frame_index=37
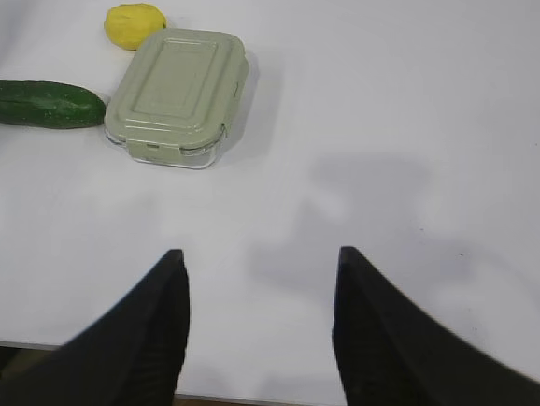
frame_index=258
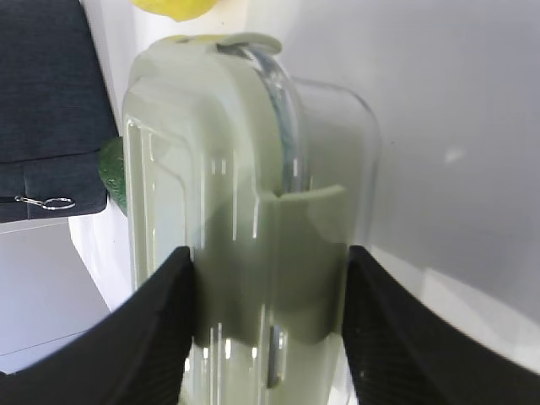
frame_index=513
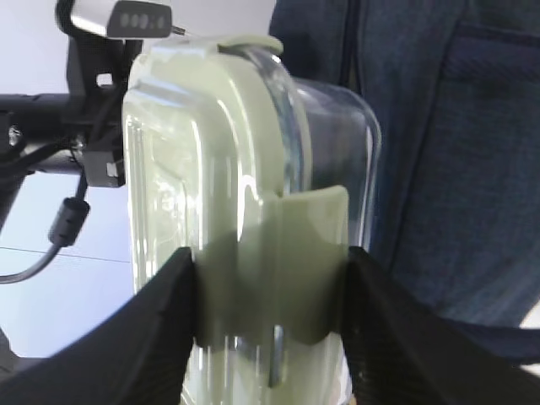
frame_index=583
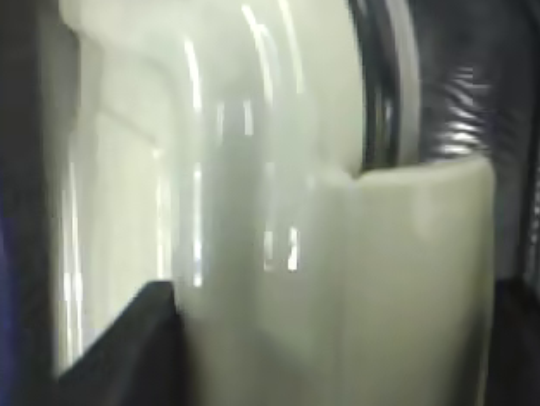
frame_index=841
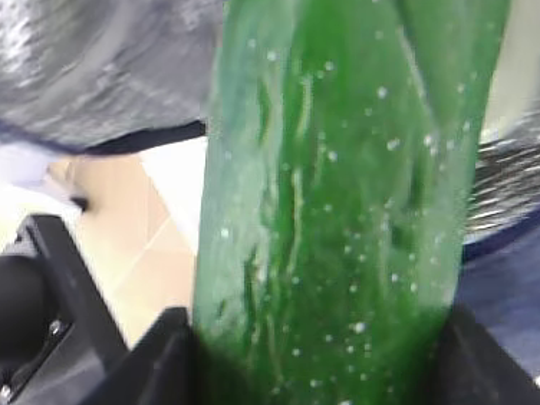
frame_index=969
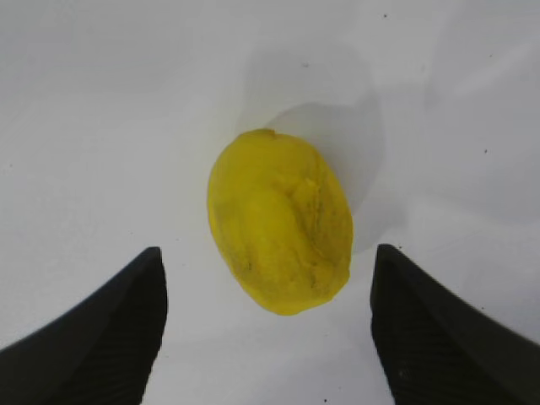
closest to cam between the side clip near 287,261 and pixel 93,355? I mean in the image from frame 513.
That's pixel 93,355.

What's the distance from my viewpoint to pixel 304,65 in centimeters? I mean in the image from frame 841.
Approximately 8.6 cm.

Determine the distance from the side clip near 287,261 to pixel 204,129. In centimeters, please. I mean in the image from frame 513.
I'd say 3.6 cm.

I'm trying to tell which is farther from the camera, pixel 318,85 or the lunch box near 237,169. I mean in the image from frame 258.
Pixel 318,85 is the farther one.

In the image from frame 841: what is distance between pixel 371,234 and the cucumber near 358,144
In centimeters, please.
Somewhere around 1.2 cm.

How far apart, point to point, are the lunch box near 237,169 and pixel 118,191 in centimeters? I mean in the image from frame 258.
That's roughly 19.9 cm.

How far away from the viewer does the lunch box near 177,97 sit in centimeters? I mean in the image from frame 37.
Roughly 39.8 cm from the viewpoint.

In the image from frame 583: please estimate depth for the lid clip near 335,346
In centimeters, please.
The camera is 9.5 cm from the lid clip near 335,346.

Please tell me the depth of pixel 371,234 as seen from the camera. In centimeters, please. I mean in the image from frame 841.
About 9.1 cm.

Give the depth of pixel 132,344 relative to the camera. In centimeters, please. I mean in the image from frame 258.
Somewhere near 7.2 cm.

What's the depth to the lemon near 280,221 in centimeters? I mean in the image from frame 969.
I'd say 14.5 cm.

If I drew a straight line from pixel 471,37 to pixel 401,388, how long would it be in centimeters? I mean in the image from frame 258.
Best guess: 8.1 cm.

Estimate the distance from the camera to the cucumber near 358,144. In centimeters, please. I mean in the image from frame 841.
Roughly 8.8 cm from the viewpoint.

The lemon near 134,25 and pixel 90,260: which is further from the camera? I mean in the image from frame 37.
It would be the lemon near 134,25.

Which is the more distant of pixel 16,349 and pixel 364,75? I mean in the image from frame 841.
Pixel 16,349 is further away.

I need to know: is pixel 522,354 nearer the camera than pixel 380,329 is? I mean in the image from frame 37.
No.

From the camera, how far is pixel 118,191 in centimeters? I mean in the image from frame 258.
Looks like 27.0 cm.

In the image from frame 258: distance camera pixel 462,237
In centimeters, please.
It's about 11.0 cm away.

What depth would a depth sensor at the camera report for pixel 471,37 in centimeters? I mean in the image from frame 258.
Pixel 471,37 sits about 10.1 cm away.

